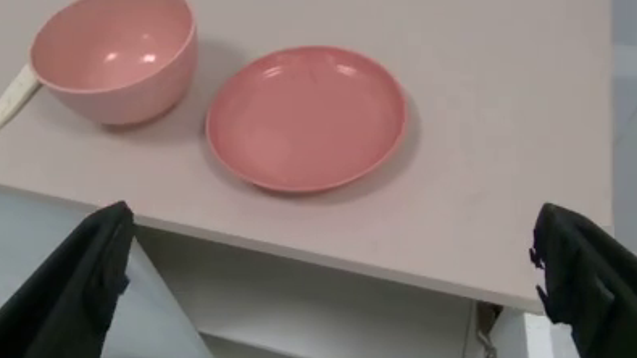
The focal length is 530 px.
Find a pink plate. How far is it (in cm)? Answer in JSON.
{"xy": [305, 116], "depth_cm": 47.1}
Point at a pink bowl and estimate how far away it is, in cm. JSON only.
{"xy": [112, 52], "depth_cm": 50.8}
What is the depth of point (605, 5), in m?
0.514
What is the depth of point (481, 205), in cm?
39.6
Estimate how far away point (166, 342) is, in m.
0.830
